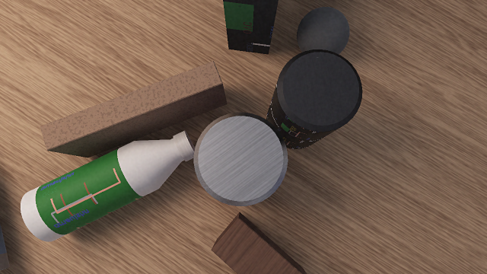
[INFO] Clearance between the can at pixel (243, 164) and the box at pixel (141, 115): 3.6 cm
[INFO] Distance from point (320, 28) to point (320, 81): 10.7 cm
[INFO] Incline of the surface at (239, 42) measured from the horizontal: 90 deg
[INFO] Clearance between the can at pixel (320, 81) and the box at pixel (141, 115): 4.7 cm
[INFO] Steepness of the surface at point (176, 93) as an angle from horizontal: 0 deg
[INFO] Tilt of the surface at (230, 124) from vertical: 90 deg
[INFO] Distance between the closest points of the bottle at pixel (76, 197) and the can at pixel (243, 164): 1.0 cm
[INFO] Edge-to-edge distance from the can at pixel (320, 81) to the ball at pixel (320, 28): 3.5 cm
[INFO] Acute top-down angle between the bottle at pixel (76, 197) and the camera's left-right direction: 26 deg
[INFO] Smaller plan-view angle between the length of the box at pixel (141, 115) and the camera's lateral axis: 22 deg
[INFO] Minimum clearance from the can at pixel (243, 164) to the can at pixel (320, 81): 1.0 cm
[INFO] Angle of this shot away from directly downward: 9 deg
